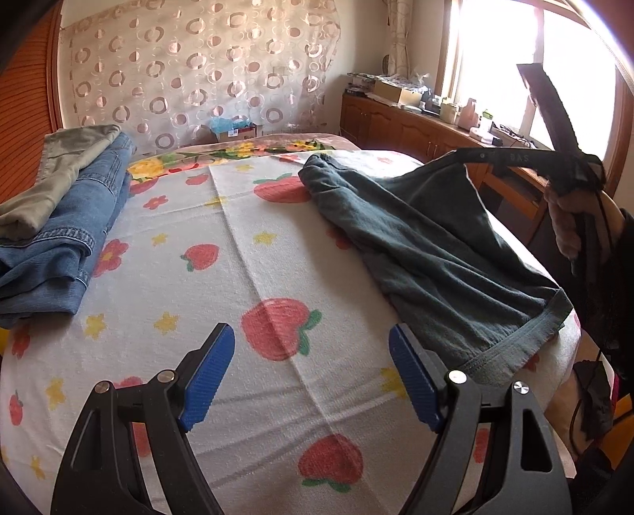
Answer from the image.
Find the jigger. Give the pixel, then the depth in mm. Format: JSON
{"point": null, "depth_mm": null}
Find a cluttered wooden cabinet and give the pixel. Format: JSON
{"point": [396, 123]}
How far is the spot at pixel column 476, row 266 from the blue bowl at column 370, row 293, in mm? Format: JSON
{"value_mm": null}
